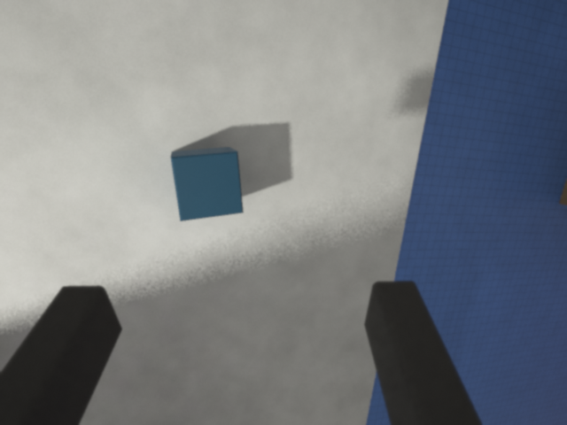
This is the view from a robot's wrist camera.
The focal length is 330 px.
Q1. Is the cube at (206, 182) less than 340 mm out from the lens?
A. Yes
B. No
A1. A

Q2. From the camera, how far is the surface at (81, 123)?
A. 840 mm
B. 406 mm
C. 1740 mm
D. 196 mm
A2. D

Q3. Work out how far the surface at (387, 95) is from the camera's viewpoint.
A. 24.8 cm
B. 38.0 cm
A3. A

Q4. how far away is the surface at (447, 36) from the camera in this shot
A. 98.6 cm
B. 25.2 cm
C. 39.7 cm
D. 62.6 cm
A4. A

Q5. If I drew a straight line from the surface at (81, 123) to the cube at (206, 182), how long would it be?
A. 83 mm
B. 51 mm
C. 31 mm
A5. A

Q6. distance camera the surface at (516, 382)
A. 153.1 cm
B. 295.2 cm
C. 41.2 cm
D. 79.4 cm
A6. A

